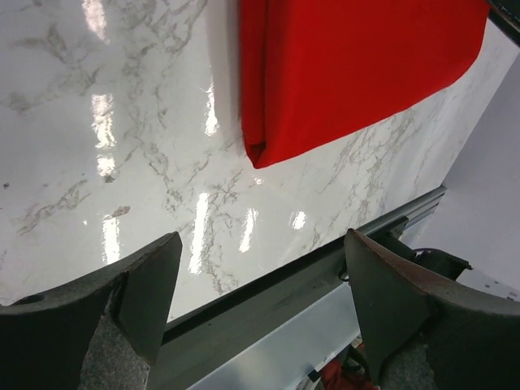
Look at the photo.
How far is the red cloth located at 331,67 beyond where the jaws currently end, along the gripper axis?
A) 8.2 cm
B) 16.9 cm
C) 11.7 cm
C)
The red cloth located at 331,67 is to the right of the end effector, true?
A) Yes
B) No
A)
